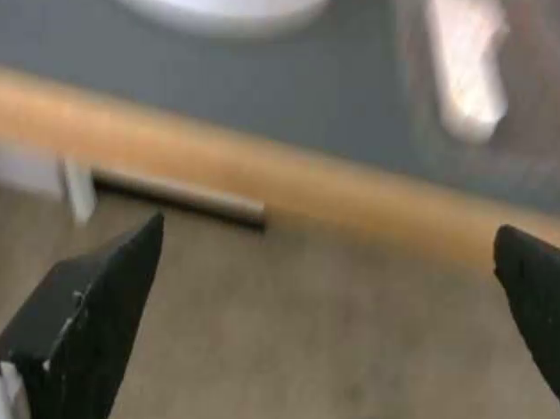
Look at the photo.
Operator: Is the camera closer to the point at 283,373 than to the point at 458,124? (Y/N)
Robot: N
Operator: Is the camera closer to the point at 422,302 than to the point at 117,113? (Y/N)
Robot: N
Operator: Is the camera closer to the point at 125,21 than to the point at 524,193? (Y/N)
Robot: N
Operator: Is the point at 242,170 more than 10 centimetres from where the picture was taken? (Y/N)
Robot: Y
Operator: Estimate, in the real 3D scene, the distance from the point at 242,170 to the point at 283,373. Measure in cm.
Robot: My estimate is 80.5 centimetres.
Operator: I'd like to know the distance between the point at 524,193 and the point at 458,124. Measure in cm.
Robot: Estimated: 5.1 centimetres.
